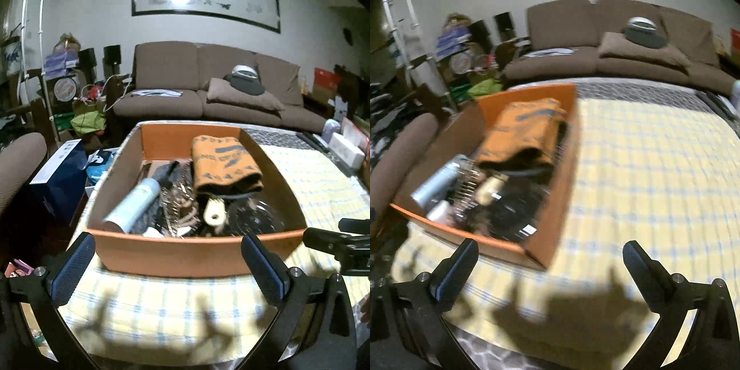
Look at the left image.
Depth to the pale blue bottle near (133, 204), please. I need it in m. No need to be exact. 0.22 metres
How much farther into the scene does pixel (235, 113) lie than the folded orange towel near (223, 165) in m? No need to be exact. 0.78 metres
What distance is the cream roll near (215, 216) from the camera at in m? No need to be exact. 0.23 metres
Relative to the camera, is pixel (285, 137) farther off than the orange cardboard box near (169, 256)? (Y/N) Y
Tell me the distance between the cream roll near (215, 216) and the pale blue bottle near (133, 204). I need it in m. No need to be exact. 0.11 metres
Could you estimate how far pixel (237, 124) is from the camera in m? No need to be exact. 0.68 metres
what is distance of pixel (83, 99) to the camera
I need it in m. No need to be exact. 1.05 metres
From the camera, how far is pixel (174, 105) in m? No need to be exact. 1.04 metres
